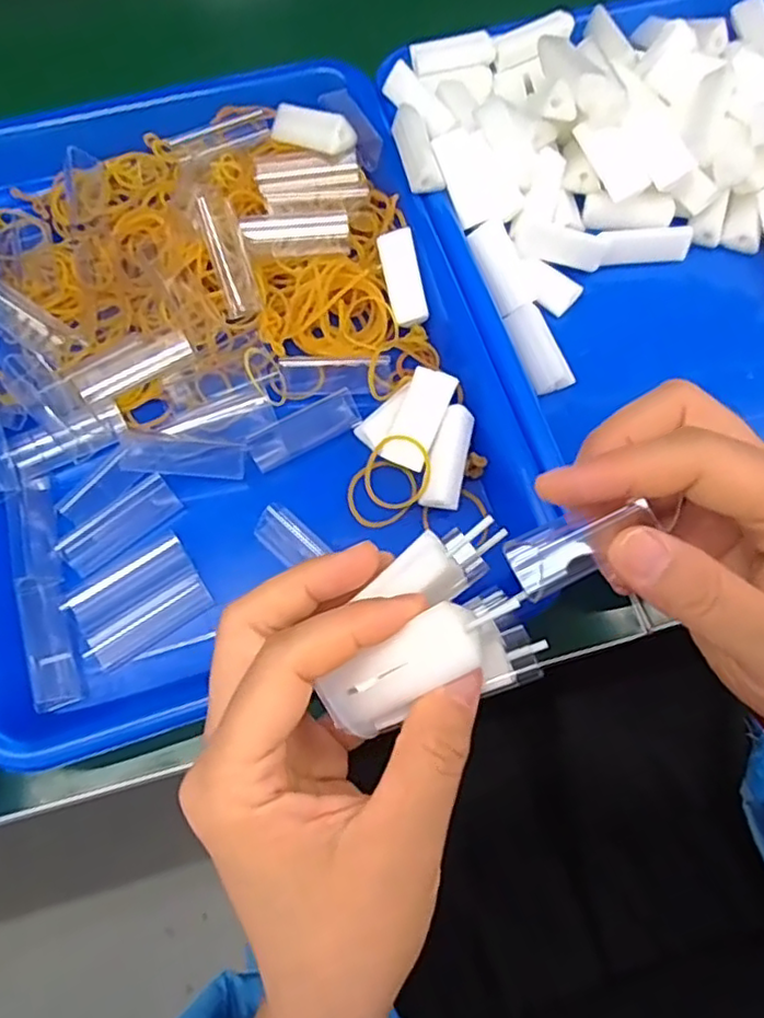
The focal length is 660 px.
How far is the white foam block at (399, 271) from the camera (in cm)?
32.9
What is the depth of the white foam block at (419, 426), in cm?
29.9
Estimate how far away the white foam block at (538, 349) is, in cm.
32.9
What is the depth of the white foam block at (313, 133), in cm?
33.8
